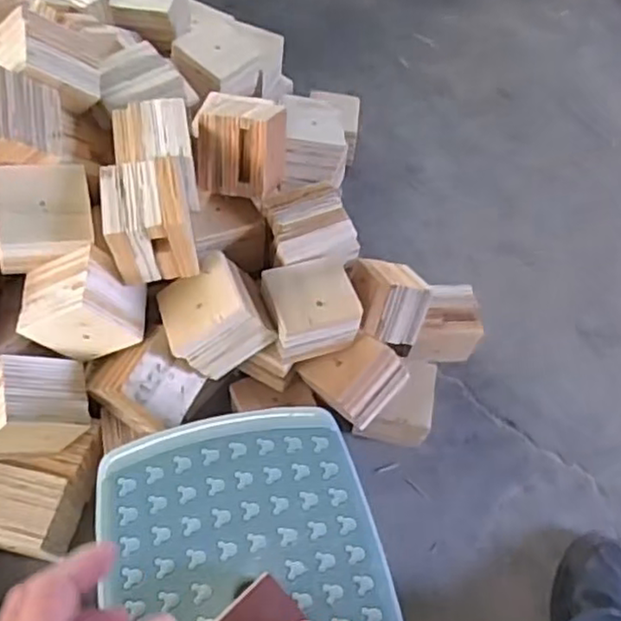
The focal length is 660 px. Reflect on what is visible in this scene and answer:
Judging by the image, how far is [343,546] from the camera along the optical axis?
20.95 inches

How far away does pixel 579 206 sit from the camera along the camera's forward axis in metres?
1.15

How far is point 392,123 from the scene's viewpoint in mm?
1250

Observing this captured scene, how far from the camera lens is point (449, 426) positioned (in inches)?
35.51

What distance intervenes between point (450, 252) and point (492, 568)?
1.590 ft

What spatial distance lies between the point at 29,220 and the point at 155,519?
34.4 cm

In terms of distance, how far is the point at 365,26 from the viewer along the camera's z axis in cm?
137.0

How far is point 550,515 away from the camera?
0.86m

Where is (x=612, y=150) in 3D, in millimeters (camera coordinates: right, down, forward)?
(562, -298, 1233)

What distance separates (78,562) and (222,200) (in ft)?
1.66

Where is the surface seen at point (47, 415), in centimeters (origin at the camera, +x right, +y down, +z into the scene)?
(-27.7, 11.1, 69.8)

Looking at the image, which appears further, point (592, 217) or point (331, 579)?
point (592, 217)

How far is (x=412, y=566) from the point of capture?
2.730 feet

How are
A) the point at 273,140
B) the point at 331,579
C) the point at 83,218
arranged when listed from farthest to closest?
the point at 273,140 > the point at 83,218 > the point at 331,579

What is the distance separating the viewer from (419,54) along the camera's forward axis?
136.0cm

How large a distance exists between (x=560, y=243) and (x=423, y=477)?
47.9 cm

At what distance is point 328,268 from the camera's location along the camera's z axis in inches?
29.97

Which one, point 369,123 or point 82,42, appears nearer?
point 82,42

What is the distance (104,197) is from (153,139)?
0.09 metres

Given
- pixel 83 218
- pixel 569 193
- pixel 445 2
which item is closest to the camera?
pixel 83 218

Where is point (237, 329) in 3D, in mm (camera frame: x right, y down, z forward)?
(-78, 21, 708)

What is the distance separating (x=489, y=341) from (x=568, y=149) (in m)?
0.47

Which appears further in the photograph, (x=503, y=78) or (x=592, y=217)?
(x=503, y=78)
